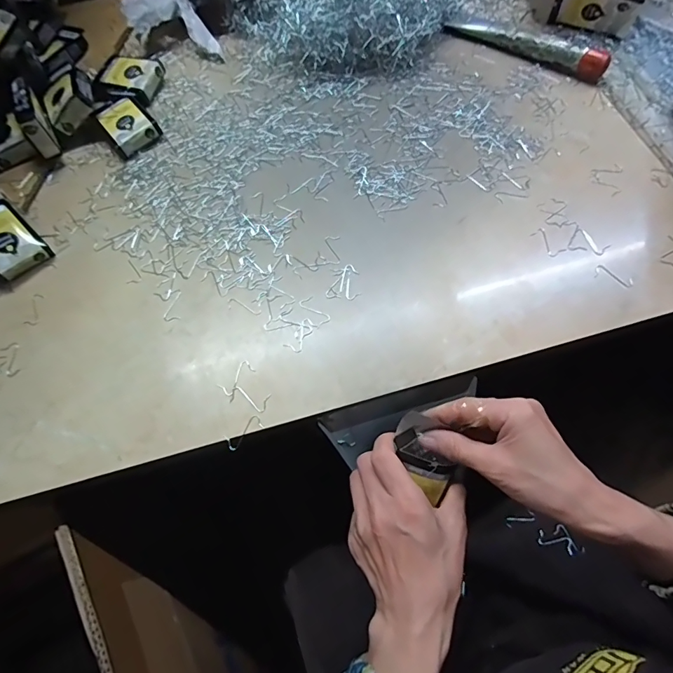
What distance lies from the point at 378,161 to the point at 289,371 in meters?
0.26

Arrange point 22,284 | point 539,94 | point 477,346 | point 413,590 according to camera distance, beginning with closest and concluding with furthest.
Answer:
1. point 413,590
2. point 477,346
3. point 22,284
4. point 539,94

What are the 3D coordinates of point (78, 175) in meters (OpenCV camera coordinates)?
(-0.303, -0.189, 0.497)

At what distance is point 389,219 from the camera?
44.9cm

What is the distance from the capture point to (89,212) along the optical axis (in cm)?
47.3

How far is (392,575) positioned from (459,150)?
17.07 inches

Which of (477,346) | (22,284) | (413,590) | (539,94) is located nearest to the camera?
(413,590)

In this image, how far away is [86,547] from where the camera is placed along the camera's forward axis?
1.287 ft

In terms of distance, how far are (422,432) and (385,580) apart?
11.0cm

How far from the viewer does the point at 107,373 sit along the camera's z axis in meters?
0.39

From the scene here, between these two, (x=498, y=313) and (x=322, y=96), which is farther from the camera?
(x=322, y=96)

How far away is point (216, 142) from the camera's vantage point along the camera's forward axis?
50.6cm

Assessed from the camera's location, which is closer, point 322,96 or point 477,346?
point 477,346

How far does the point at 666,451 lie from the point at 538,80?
68.7 cm

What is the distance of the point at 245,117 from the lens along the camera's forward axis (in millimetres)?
521

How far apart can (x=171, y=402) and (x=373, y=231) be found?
260 mm

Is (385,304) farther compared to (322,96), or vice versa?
(322,96)

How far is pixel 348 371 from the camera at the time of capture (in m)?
0.38

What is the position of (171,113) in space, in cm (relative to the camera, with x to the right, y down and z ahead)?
(-20.5, -27.6, 52.6)

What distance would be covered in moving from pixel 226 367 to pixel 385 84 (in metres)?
0.40

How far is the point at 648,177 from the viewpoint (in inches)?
17.76

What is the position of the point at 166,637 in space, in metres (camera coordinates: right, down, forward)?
(-0.175, 0.310, 0.436)

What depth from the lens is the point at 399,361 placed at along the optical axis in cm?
38.6
